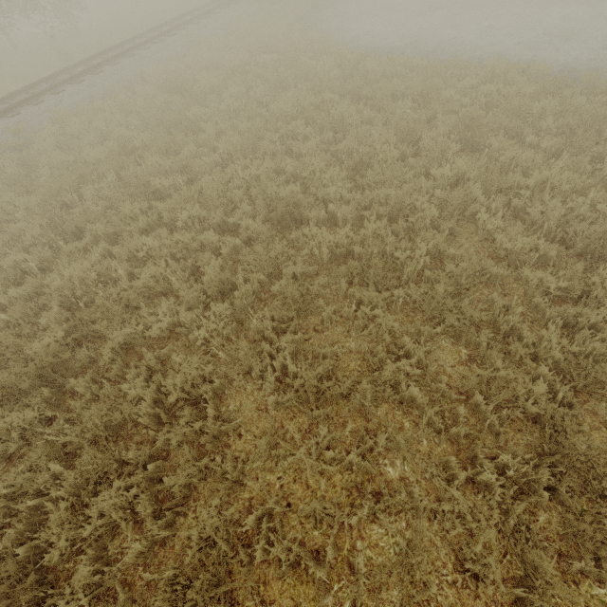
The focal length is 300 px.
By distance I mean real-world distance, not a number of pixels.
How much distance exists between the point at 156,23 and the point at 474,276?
81.4 feet

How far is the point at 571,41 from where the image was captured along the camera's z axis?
33.0 feet

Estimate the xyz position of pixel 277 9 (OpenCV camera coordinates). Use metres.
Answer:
(-1.35, -15.20, 15.72)

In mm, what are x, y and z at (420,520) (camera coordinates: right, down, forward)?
(1126, 2084, 2918)

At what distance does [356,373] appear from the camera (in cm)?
373

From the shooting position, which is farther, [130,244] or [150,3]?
[150,3]

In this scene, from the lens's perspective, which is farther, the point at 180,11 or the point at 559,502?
the point at 180,11

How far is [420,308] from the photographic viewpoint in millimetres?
4430

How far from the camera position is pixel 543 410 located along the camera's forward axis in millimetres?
3316

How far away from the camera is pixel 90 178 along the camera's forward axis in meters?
7.95

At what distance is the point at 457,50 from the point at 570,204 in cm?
954

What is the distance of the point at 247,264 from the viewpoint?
5422mm

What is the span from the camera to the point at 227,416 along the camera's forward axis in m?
3.85

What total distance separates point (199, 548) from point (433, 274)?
4.51m

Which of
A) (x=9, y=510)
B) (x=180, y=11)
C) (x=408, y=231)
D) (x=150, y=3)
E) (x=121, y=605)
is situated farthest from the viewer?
(x=150, y=3)

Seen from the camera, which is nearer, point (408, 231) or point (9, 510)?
point (9, 510)

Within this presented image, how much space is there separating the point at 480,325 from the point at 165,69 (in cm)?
1603

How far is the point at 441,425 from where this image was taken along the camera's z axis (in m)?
3.30

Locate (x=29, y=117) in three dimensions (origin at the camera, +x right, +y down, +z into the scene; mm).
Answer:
(-9713, -6616, 10773)

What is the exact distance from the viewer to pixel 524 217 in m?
5.22

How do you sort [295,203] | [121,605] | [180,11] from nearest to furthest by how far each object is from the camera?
[121,605] < [295,203] < [180,11]

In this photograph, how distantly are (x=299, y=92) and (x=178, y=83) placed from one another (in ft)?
15.3

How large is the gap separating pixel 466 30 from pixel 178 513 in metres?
17.7
